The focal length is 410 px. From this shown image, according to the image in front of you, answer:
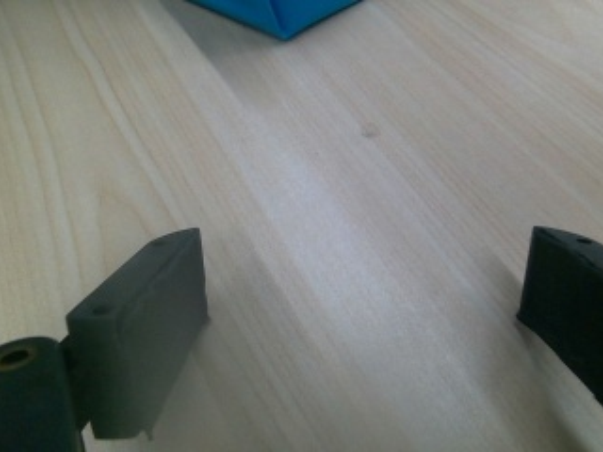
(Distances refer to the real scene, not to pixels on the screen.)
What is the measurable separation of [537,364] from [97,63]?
17.2 centimetres

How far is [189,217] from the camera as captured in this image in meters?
0.119

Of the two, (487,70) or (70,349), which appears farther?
(487,70)

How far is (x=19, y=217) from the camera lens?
12.4 cm

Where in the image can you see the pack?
(277, 16)

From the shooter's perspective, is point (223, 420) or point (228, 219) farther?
point (228, 219)

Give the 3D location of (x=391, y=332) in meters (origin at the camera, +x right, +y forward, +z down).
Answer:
(0.022, 0.098, 0.026)

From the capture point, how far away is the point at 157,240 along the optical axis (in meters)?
0.085

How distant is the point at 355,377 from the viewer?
0.094m

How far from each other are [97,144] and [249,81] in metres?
0.054

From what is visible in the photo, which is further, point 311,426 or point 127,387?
point 311,426

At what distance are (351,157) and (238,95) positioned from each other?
0.047 metres

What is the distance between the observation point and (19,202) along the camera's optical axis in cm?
12.7

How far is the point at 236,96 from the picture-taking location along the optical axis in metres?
0.141

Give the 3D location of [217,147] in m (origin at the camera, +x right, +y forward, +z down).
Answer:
(-0.026, 0.131, -0.025)

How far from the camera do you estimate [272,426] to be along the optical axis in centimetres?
9.0

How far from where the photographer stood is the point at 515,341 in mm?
94

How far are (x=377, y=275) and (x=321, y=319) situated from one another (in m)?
0.018
